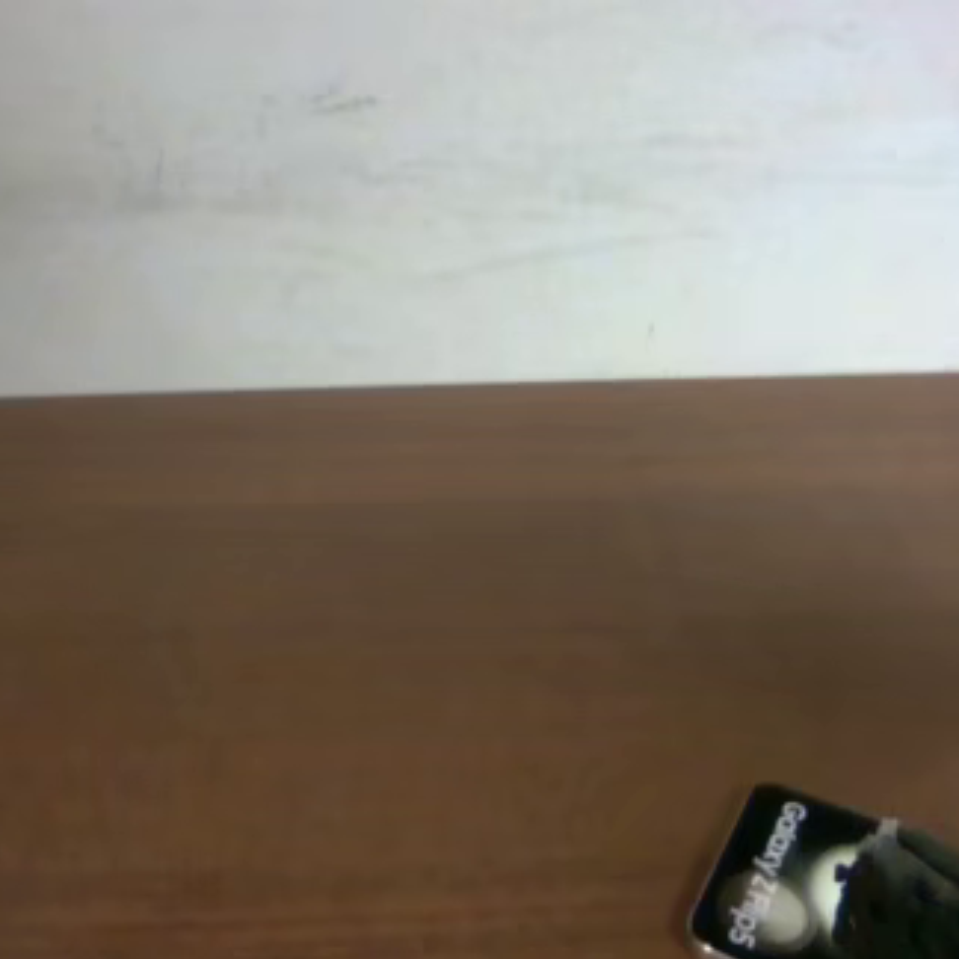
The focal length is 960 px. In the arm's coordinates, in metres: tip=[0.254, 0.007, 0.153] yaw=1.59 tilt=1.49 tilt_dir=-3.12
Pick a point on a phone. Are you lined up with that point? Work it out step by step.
Phone: at (762, 922)
Spot straight below the gripper: below the image
Gap right in the image: about 0.088 m
Gap up in the image: about 0.111 m
Image right, in the arm's axes = (cos(yaw), sin(yaw)) = (cos(1.59), sin(1.59)) = (-0.019, 1.000)
Image up, in the arm's axes = (-sin(yaw), cos(yaw)) = (-1.000, -0.019)
Move = gap right * image right + gap up * image up = 0.088 * (-0.019, 1.000) + 0.111 * (-1.000, -0.019) = (-0.113, 0.086) m
Goal = tip + move = (0.254, 0.007) + (-0.113, 0.086) = (0.141, 0.093) m
Length of the move = sqrt((-0.113)^2 + 0.086^2) = 0.142 m
Lined up (within 0.02 m)? 0.142 >= 0.02, so no
